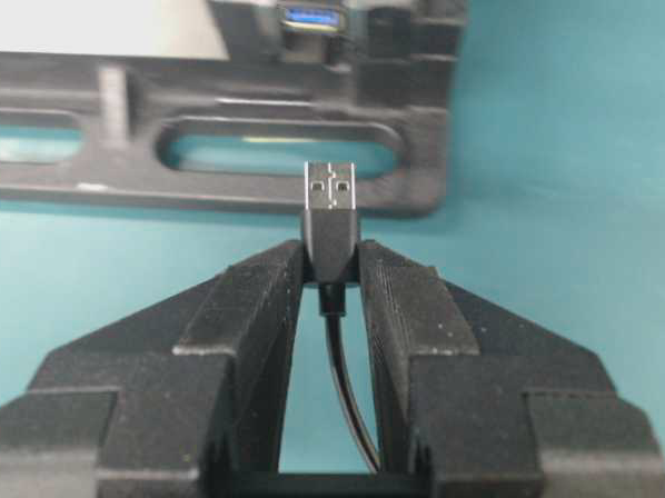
Would you say the point at (512, 441) or the point at (300, 118) is farther from the camera?

The point at (300, 118)

Estimate how far from the lens the point at (115, 314) is. Round it.

Roughly 21 cm

Any idea how far the point at (300, 118) is from the point at (115, 314)? Round it.

Roughly 8 cm

Tell me how far into the scene the point at (374, 235) sits, measured from the camera. Round it.

Roughly 22 cm

Looking at this photo, what's the depth of the point at (244, 135)? Round it.

Roughly 23 cm

Could you estimate how far the point at (70, 356) is from the camera? Round it.

Roughly 9 cm

What's the depth to the point at (17, 83)? Round it.

Roughly 22 cm

